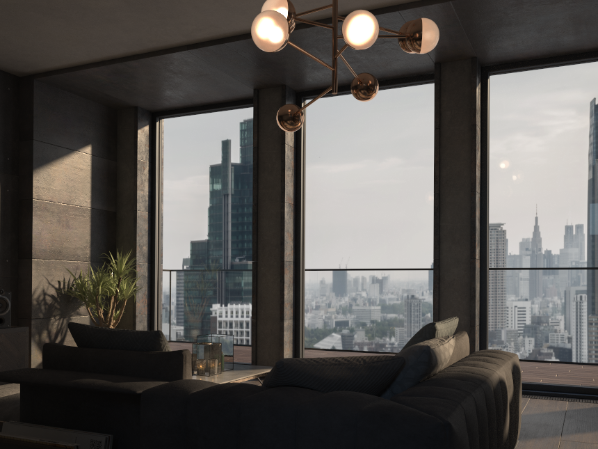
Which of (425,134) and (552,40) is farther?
(425,134)

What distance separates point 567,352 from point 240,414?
4.23 m

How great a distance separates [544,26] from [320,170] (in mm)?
2498

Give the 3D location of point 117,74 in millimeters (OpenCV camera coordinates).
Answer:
(-1775, -1456, 6214)

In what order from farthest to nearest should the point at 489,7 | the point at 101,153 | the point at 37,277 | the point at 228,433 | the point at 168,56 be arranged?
the point at 101,153
the point at 37,277
the point at 168,56
the point at 489,7
the point at 228,433

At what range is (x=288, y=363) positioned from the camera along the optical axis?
209 cm

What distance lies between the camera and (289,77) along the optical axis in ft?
20.5

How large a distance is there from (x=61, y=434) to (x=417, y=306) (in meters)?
4.10

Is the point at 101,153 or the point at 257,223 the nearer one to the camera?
the point at 257,223

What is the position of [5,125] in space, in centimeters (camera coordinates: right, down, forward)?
(-291, -97, 626)

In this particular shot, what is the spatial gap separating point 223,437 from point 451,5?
3.77m

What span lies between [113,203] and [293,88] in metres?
2.52

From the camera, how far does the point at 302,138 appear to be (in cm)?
662

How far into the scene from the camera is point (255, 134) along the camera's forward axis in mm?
6552

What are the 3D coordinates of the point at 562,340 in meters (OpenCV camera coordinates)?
(2.34, 1.02, 5.34)

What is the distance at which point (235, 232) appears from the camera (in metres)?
6.90

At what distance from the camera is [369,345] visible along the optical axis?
20.0 feet

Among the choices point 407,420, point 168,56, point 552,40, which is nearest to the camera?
point 407,420

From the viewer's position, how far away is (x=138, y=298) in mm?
7090

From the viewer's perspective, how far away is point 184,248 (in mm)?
7181

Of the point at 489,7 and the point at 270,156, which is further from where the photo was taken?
the point at 270,156

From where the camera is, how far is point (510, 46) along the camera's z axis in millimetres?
5397

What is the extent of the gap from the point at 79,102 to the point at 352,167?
3091 millimetres
